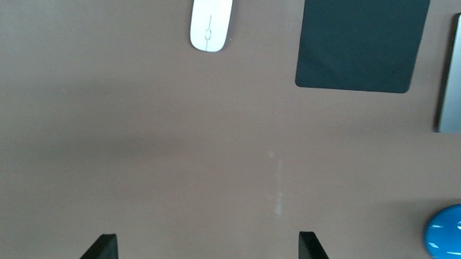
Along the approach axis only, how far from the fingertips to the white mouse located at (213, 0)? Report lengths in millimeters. Around 332 millimeters to go.
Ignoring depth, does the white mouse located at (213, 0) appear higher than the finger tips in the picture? Yes.
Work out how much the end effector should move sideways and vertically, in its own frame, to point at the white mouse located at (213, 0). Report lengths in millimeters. Move 14 millimeters left and 224 millimeters up.
